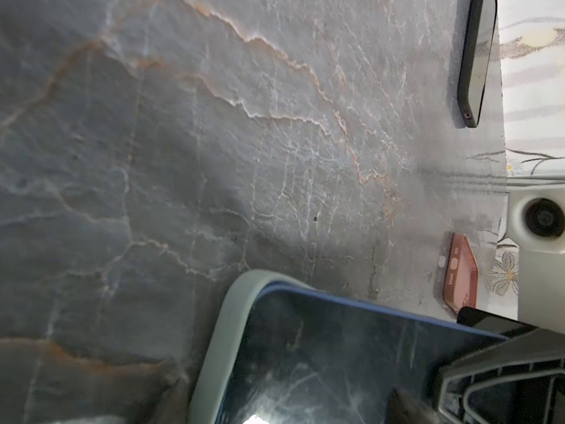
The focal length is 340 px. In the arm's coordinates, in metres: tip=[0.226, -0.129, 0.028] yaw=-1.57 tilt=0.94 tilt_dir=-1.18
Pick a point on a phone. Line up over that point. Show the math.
Phone: at (481, 27)
Spot straight below the gripper: (248, 385)
Gap right in the picture ≈ 0.348 m
Gap up in the picture ≈ 0.180 m
Picture right, in the arm's axes = (cos(yaw), sin(yaw)) = (cos(-1.57), sin(-1.57)) = (0.001, -1.000)
Picture up, in the arm's axes = (-sin(yaw), cos(yaw)) = (1.000, 0.001)
Move = gap right × picture right + gap up × picture up = 0.348 × (0.001, -1.000) + 0.180 × (1.000, 0.001) = (0.180, -0.348) m
Goal = tip + move = (0.226, -0.129) + (0.180, -0.348) = (0.406, -0.477) m
Distance to move = √(0.180² + (-0.348)²) = 0.392 m
Lined up to begin with (within 0.02 m)? 0.392 ≥ 0.02, so no
